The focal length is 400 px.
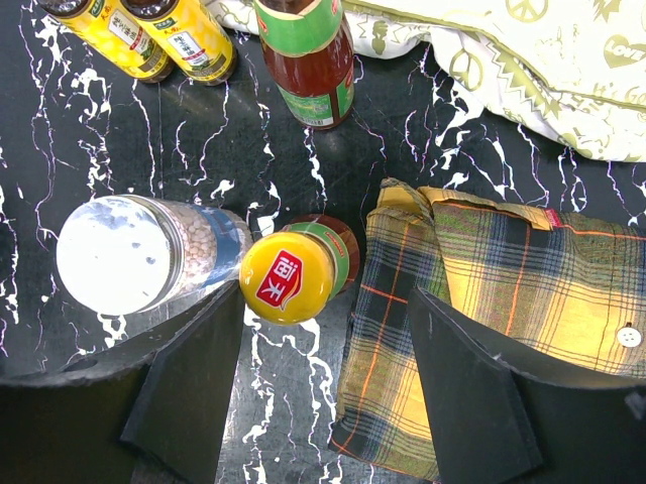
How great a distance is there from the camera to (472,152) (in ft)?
1.023

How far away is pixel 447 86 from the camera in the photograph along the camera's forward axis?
1.021 feet

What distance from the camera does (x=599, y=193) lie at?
1.002ft

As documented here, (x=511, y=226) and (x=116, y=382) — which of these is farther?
(x=511, y=226)

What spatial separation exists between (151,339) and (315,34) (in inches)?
5.99

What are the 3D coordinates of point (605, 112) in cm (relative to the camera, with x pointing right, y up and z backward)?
(20.4, 9.8, -28.7)

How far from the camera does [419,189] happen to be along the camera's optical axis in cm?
30.1

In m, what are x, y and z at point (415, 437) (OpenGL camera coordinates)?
(0.067, -0.144, -0.297)

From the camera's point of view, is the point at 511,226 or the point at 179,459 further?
the point at 511,226

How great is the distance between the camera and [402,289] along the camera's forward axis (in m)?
0.298

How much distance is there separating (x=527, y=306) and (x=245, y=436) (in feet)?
0.821

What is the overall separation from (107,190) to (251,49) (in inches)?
6.72

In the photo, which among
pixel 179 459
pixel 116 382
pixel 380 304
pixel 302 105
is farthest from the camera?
pixel 380 304

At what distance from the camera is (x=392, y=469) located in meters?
0.305

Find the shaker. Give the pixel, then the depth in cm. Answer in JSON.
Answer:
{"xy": [132, 252], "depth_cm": 18.1}

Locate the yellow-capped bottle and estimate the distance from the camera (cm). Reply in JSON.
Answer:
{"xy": [288, 285], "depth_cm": 13.6}

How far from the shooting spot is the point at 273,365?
0.333 m

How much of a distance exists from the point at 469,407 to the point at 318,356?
252 millimetres

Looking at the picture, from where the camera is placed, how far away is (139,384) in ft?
0.227
